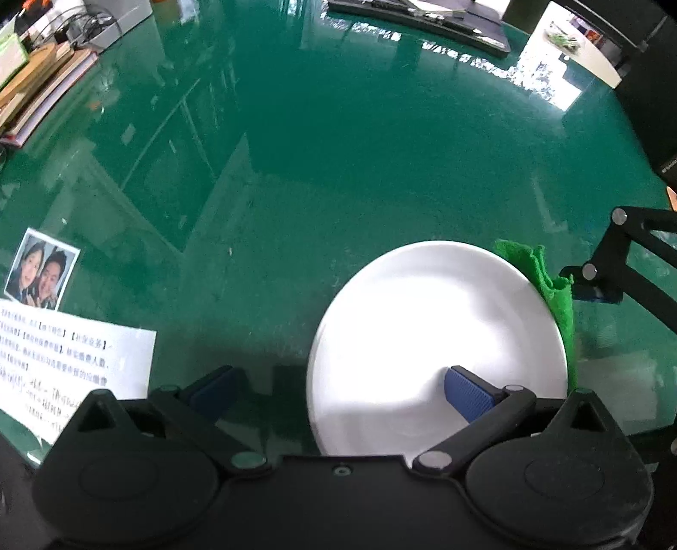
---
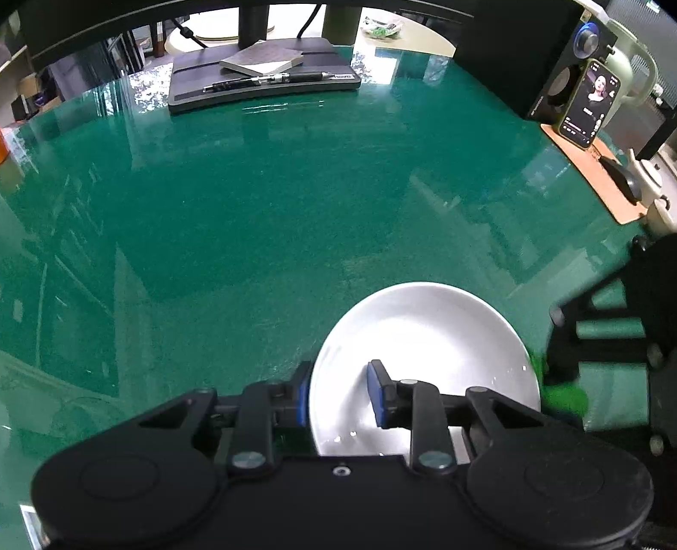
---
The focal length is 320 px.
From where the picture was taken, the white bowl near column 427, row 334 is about 16.3 cm away.
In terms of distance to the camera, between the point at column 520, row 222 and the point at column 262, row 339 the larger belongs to the point at column 520, row 222.
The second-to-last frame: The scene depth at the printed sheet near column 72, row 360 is 14.4 cm.
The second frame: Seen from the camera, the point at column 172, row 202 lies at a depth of 22.1 cm.
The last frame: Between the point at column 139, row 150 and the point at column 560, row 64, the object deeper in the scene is the point at column 560, row 64.
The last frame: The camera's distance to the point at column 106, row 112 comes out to 27.8 cm.
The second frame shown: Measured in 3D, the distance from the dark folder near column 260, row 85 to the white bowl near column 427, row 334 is 31.0 cm.
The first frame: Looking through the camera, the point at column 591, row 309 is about 18.4 cm away.
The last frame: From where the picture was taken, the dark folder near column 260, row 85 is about 30.2 cm away.
